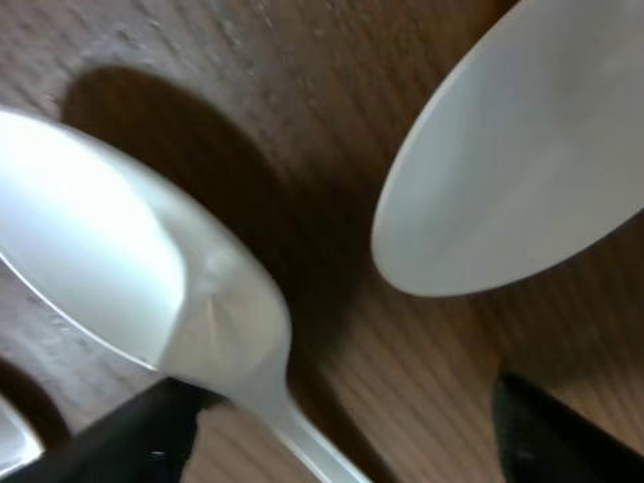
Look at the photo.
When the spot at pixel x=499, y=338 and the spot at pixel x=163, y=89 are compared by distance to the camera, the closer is the spot at pixel x=163, y=89.
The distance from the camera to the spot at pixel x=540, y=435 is 7.1 centimetres.
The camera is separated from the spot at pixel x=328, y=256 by 8.0 centimetres.
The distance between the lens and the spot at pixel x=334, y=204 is 7.5 centimetres.
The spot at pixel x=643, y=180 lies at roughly 7.2 centimetres from the camera.
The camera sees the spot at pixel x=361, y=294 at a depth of 8.4 centimetres.
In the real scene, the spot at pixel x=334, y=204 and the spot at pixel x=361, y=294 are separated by 2.0 centimetres, point to point.
